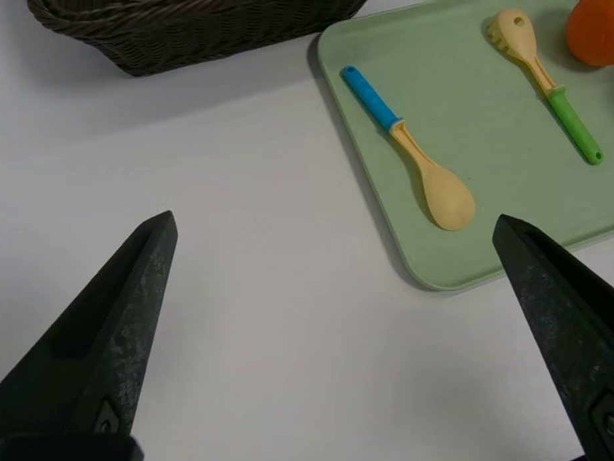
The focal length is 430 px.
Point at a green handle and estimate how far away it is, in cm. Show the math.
Position in the image: (567, 117)
Edges: (554, 89), (597, 164)
Size in the image = √((597 − 554)² + (164 − 89)²) = 86 px
Real size ≈ 7.9 cm
Distance from the camera = focal length × real size ÷ size in the image = 430 × 7.9 ÷ 86 = 39.5 cm
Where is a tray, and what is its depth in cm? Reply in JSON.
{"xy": [482, 125], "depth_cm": 39.0}
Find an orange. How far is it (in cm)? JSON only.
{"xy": [612, 25], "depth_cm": 36.5}
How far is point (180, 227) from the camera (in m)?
0.347
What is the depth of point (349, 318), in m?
0.332
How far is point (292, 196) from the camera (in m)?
0.361
